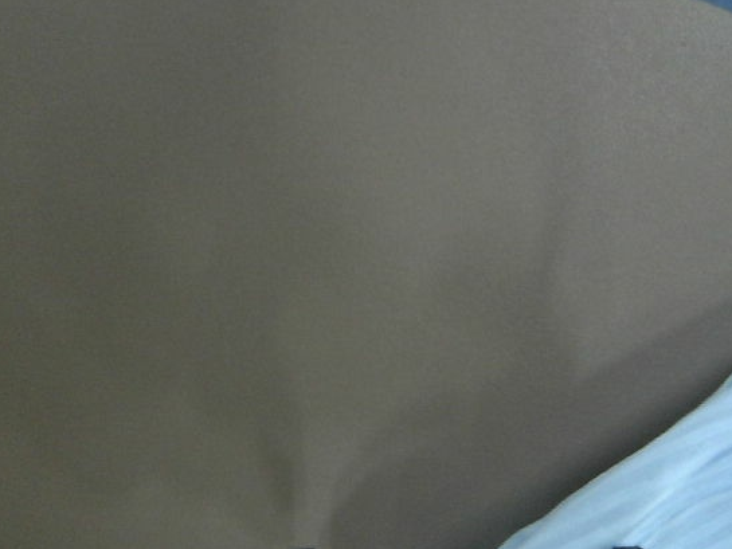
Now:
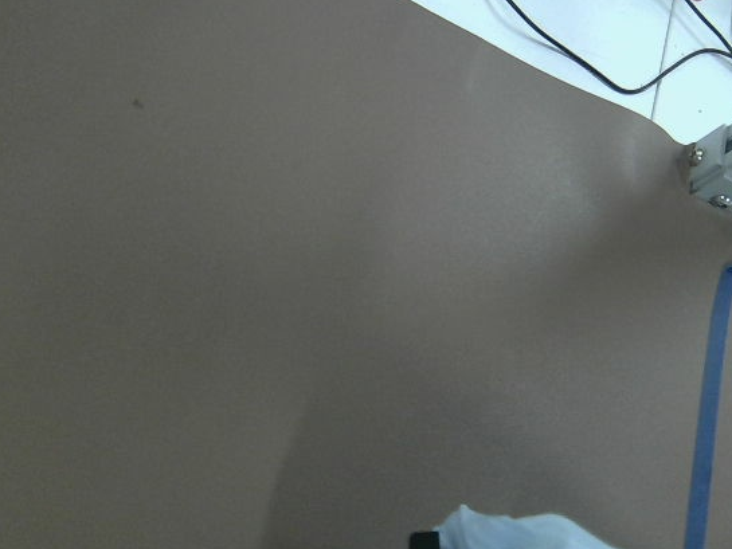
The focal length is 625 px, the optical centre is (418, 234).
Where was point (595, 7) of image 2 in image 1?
out of view
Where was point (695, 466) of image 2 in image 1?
out of view
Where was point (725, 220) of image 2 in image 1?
out of view
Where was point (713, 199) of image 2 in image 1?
out of view
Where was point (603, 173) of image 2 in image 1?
out of view
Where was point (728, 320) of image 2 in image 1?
out of view
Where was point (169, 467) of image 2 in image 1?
out of view
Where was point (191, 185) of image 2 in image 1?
out of view
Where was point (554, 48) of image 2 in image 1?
out of view
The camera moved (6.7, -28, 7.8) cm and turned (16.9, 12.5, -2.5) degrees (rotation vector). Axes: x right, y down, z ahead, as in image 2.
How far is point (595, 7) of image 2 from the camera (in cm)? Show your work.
Match in image 1: out of view, so can't triangulate
Depth ≈ 51.1 cm
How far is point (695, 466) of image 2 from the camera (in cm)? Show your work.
Match in image 1: out of view, so can't triangulate
Depth ≈ 26.4 cm
